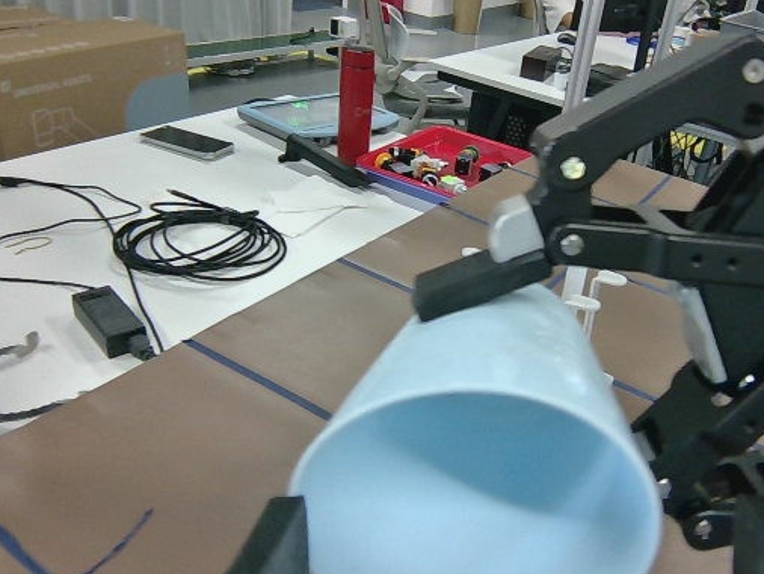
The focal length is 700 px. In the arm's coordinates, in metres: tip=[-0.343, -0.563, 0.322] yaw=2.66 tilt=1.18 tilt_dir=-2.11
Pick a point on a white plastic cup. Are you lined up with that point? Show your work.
White plastic cup: pixel (477, 482)
Spot straight below the gripper: (527, 508)
Gap right in the picture ≈ -0.007 m
Gap up in the picture ≈ 0.038 m
Picture right, in the arm's axes = (cos(yaw), sin(yaw)) = (cos(2.66), sin(2.66)) = (-0.886, 0.463)
Picture up, in the arm's axes = (-sin(yaw), cos(yaw)) = (-0.463, -0.886)
Move = gap right * picture right + gap up * picture up = -0.007 * (-0.886, 0.463) + 0.038 * (-0.463, -0.886) = (-0.011, -0.037) m
Target = tip + move = (-0.343, -0.563) + (-0.011, -0.037) = (-0.354, -0.600) m
Length of the move = sqrt((-0.011)^2 + (-0.037)^2) = 0.039 m
Lined up (within 0.02 m)? 0.039 >= 0.02, so no
